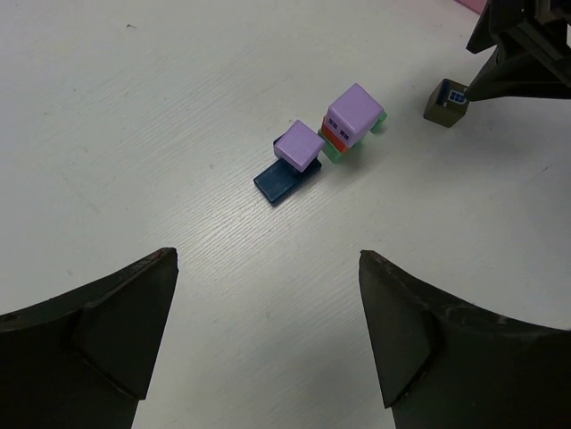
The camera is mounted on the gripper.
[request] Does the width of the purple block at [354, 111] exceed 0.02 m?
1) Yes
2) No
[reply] 1
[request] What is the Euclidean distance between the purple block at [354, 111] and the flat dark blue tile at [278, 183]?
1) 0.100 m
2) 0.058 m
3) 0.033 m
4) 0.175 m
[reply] 1
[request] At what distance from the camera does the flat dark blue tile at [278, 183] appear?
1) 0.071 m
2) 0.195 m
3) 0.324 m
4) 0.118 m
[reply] 3
